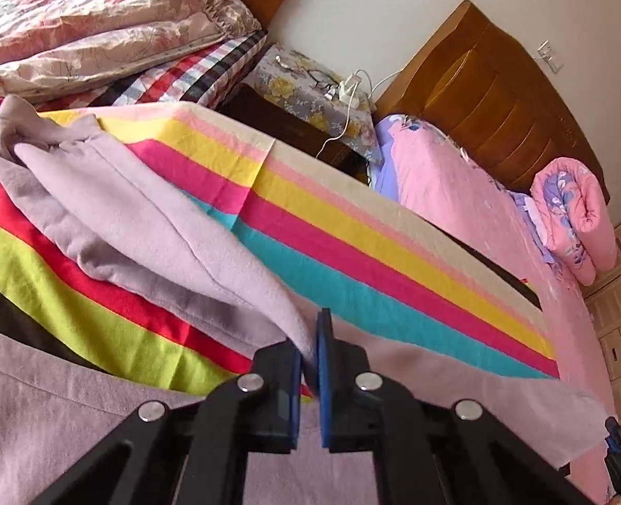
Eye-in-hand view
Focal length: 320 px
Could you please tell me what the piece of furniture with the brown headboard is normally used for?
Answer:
It is a bed, which is normally used for sleeping or resting.
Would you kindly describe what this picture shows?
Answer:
A black two-fingered gripper is holding a piece of pale mauve fabric over a brightly striped cloth, with a bed, a small cloth-covered table and other bedding in the background.
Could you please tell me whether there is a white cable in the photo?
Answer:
Yes, there is a white cable in the photo.
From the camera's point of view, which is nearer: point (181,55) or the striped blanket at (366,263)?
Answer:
The striped blanket at (366,263).
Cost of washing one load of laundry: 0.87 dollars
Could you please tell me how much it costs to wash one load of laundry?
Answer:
Washing one load of laundry costs 0.87 dollars.
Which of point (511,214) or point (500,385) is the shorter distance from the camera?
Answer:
Point (500,385).
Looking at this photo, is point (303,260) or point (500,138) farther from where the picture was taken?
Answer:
Point (500,138).
